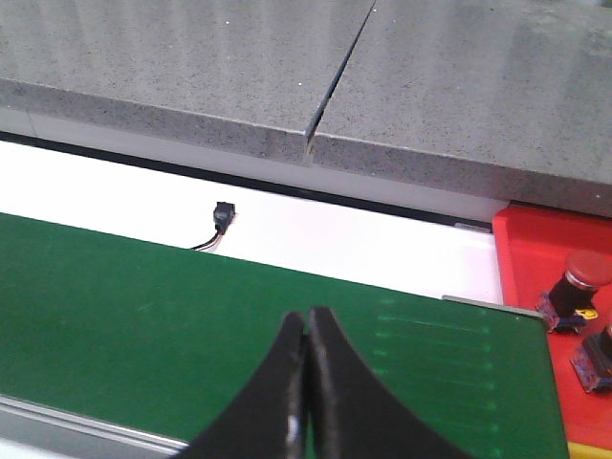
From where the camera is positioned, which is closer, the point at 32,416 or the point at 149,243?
the point at 32,416

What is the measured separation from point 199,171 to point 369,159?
217 mm

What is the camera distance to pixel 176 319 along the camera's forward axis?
1.113ft

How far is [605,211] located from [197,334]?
40.6cm

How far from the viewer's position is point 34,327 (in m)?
0.329

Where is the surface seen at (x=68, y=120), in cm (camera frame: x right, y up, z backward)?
(-28.4, 11.8, -57.4)

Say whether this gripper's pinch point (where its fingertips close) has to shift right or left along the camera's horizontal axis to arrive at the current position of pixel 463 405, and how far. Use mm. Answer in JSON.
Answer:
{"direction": "right", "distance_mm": 99}

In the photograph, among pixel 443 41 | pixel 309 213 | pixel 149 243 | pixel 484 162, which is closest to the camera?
pixel 149 243

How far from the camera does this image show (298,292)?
362 mm

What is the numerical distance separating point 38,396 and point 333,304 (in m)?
0.201

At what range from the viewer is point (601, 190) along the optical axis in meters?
0.455

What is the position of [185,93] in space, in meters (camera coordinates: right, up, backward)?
(-0.136, 0.144, -0.543)

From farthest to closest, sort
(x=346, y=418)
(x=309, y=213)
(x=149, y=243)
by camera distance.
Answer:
(x=309, y=213) → (x=149, y=243) → (x=346, y=418)

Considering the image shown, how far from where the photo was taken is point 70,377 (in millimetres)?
304

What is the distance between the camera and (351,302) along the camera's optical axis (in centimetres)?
35.7

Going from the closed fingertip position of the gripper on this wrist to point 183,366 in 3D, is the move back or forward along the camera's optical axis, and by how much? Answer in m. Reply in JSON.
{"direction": "forward", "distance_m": 0.196}

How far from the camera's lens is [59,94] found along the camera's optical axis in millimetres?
541

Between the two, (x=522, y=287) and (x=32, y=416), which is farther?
(x=522, y=287)

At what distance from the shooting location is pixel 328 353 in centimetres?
9.1

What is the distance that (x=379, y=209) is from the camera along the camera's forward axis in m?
0.551

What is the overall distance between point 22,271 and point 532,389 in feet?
1.239

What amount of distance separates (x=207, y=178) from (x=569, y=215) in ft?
1.333

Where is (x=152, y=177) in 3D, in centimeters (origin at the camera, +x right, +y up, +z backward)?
(-18.4, 5.0, -57.7)

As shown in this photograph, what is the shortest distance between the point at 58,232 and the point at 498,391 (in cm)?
35.8

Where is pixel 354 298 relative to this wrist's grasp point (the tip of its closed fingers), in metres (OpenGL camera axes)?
(0.036, -0.029, -0.243)

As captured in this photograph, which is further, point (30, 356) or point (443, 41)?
point (443, 41)

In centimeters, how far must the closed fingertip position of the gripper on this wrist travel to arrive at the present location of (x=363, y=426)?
4.9
